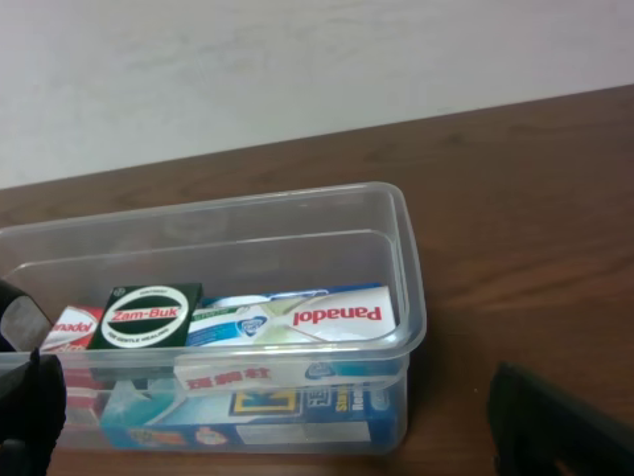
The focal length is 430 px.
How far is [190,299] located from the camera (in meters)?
0.28

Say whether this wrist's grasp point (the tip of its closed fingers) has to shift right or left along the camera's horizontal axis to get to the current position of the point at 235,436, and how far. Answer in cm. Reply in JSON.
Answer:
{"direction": "left", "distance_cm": 3.6}

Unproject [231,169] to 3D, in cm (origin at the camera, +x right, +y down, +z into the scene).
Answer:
(-11.3, -8.9, 55.5)

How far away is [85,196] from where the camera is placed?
1.879 ft

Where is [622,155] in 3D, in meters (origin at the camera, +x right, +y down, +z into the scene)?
(0.288, -0.078, 0.433)

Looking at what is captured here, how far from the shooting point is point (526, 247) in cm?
35.0

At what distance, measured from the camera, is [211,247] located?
0.30 meters

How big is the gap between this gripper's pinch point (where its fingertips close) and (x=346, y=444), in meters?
0.16

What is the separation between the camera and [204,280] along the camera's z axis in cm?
32.1

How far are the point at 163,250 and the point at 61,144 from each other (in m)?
0.44

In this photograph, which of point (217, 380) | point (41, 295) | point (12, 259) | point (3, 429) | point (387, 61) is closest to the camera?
point (3, 429)

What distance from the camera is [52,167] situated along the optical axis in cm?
63.6

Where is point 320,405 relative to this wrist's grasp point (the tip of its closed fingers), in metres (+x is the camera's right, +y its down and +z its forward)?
(0.011, 0.051, 0.127)

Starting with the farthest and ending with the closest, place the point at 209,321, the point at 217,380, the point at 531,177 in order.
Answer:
the point at 531,177 > the point at 209,321 > the point at 217,380

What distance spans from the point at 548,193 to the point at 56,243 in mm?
419

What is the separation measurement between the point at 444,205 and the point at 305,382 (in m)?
0.26

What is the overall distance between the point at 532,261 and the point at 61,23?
23.58 inches

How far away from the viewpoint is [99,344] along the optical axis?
24.6cm

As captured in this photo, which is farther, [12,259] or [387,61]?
[387,61]

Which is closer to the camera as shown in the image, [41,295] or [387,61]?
[41,295]

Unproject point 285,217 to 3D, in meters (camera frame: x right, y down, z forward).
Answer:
(-0.021, -0.014, 0.287)

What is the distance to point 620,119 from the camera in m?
0.49

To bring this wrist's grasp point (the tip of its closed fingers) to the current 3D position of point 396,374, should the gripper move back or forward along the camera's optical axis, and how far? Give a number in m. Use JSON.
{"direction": "forward", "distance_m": 0.102}

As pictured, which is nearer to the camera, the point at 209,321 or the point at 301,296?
the point at 209,321

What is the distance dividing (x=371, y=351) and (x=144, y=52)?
523 mm

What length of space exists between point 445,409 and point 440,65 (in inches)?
16.97

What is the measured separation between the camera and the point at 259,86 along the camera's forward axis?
21.99 inches
